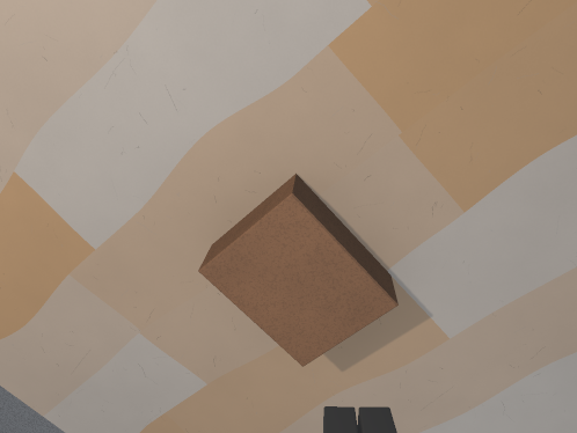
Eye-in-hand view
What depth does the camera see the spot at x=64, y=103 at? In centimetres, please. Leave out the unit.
21.0
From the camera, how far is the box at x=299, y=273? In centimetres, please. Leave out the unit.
20.5
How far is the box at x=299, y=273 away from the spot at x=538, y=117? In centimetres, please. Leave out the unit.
12.8
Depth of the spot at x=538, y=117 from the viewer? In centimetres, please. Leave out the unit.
19.5
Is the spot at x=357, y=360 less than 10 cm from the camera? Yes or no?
No
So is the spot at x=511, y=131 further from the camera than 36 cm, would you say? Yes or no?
No
